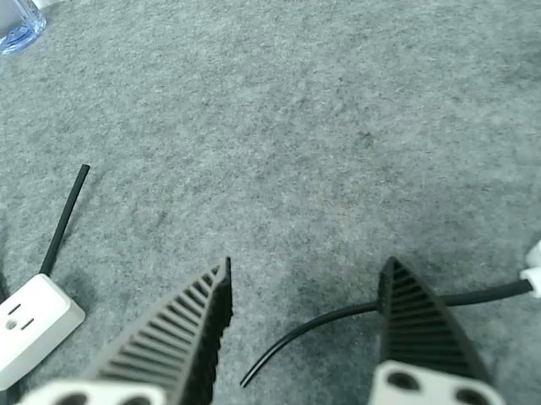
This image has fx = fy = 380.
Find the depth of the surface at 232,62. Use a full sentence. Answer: The surface at 232,62 is at a depth of 285 millimetres.
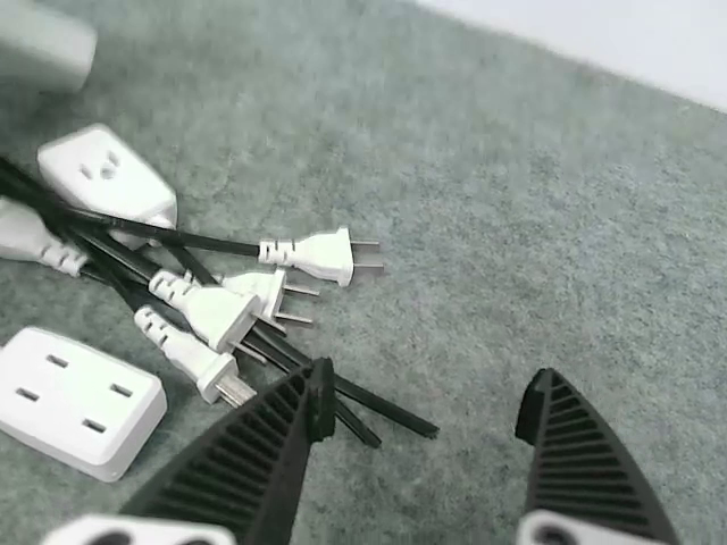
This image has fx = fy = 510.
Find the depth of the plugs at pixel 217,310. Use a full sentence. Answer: The plugs at pixel 217,310 is at a depth of 176 millimetres.
